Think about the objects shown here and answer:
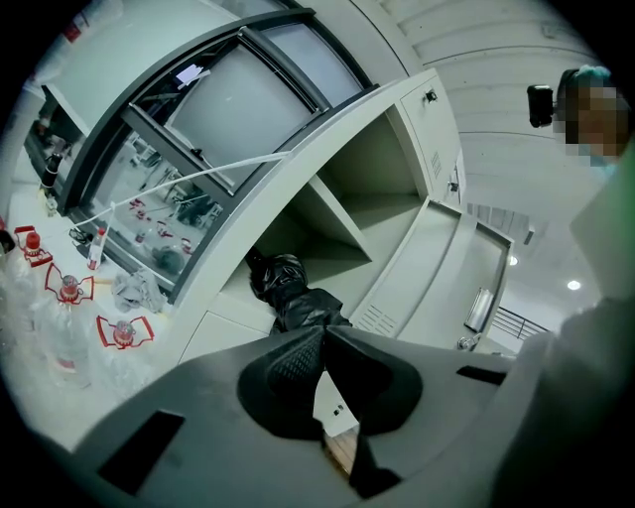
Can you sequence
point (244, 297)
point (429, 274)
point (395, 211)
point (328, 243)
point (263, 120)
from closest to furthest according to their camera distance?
1. point (244, 297)
2. point (429, 274)
3. point (395, 211)
4. point (328, 243)
5. point (263, 120)

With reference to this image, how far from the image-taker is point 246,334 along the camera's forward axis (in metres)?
0.172

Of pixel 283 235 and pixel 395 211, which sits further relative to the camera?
pixel 283 235

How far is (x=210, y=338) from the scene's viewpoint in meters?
0.146

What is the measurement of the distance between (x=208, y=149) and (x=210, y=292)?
0.961m

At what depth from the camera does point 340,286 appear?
36.7 centimetres

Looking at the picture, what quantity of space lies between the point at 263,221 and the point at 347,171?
427 millimetres

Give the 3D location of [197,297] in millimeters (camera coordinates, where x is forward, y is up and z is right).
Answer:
(130, -46, -129)

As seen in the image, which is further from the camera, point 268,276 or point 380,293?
point 380,293

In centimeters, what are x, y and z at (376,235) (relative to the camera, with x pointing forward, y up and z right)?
(39.1, 4.9, 15.6)

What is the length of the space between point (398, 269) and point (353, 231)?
0.131 metres

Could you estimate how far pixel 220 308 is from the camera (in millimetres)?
147

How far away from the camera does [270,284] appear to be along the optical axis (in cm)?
20.1

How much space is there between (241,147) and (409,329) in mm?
1094

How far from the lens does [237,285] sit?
7.64 inches

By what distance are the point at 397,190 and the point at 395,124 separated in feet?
0.647

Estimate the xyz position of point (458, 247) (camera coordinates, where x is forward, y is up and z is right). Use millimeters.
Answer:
(258, 13, 305)

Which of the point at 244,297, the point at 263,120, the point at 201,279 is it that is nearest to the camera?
the point at 201,279

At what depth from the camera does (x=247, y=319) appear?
6.67 inches

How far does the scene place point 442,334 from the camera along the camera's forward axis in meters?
0.214

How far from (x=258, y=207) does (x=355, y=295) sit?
27.3 cm

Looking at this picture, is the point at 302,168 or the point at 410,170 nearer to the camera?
the point at 302,168

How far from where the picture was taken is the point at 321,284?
0.410 metres
